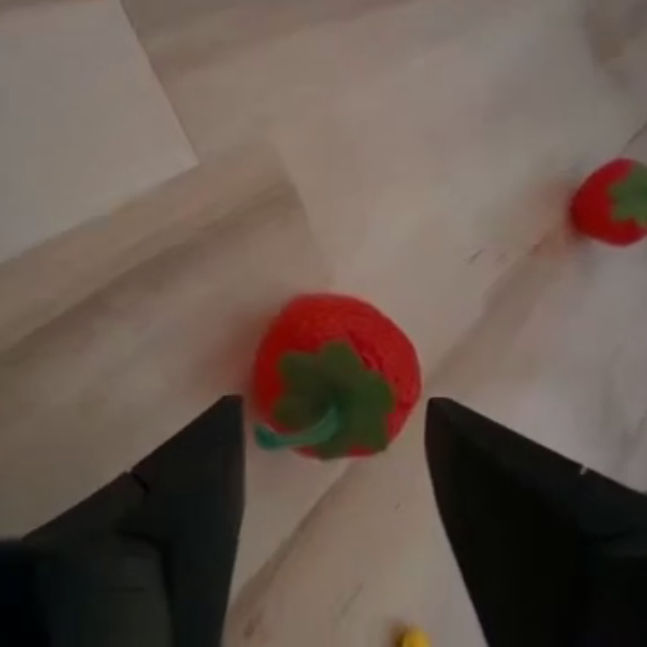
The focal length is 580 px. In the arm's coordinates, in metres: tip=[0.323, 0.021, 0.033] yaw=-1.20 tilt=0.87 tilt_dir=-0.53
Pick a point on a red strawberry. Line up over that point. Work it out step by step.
Red strawberry: pixel (333, 374)
Going straight down, the gripper lands at: (273, 429)
Error right in the picture: about 0.009 m
Error up in the picture: about 0.012 m
Picture right, in the arm's axes = (cos(yaw), sin(yaw)) = (cos(-1.20), sin(-1.20)) = (0.362, -0.932)
Picture up, in the arm's axes = (-sin(yaw), cos(yaw)) = (0.932, 0.362)
Move = error right * picture right + error up * picture up = 0.009 * (0.362, -0.932) + 0.012 * (0.932, 0.362) = (0.014, -0.004) m
New position = tip + move = (0.323, 0.021) + (0.014, -0.004) = (0.337, 0.017) m
Length of the move = sqrt(0.014^2 + (-0.004)^2) = 0.015 m
Lined up before the move (within 0.02 m)? 0.015 < 0.02, so yes
